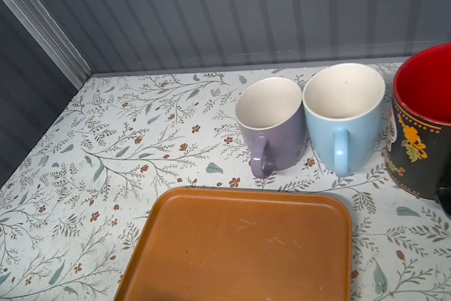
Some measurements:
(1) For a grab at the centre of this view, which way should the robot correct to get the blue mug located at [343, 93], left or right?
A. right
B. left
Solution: A
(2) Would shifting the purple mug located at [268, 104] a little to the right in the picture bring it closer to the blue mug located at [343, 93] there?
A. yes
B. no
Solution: A
